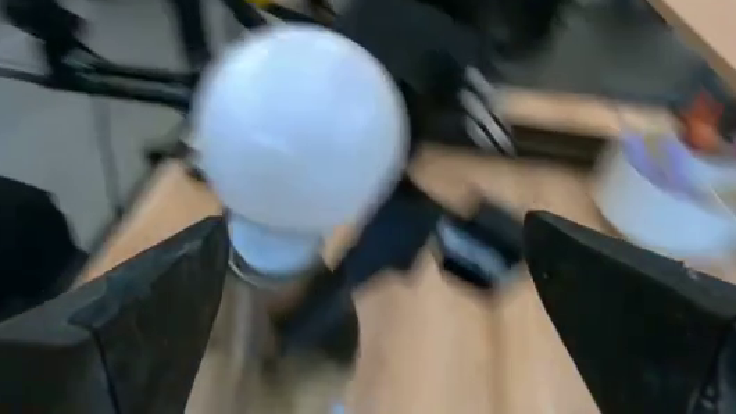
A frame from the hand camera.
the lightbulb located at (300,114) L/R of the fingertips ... left
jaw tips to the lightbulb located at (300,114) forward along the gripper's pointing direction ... 2.6 cm
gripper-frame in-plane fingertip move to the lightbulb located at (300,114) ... left by 1.9 cm; up by 2.5 cm
